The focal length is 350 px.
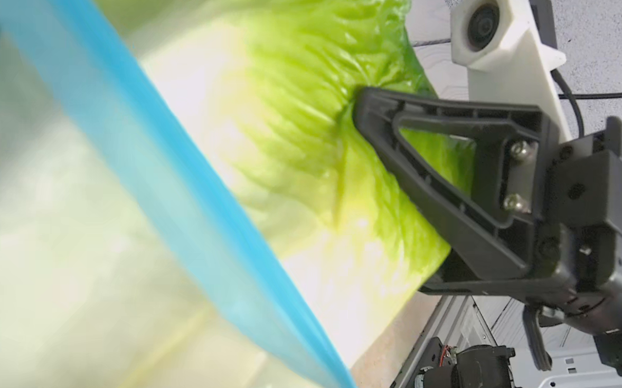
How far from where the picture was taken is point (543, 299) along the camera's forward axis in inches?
4.86

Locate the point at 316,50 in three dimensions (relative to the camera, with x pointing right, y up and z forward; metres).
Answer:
(0.003, 0.038, 0.110)

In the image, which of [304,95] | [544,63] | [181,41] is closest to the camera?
[181,41]

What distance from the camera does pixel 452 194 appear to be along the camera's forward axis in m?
0.119

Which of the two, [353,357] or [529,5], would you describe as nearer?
[353,357]

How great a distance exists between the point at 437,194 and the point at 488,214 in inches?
1.18

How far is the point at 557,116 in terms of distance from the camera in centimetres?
14.9

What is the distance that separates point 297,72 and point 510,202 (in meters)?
0.092

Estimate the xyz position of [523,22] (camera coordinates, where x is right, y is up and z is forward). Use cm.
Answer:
(9.3, 6.9, 15.6)

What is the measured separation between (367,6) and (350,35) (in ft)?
0.040

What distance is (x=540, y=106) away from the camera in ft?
0.506

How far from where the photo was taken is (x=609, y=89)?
521 mm

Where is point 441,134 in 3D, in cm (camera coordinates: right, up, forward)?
(5.2, 2.1, 13.9)

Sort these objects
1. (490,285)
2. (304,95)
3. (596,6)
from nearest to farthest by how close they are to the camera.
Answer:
(304,95) → (490,285) → (596,6)

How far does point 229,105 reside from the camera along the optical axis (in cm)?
9.1

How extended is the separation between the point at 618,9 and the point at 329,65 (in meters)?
0.618

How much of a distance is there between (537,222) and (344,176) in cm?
8.0

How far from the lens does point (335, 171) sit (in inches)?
4.38

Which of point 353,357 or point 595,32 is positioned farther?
point 595,32

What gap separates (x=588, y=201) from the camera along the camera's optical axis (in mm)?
120

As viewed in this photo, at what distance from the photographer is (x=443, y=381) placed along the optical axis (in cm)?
44.6
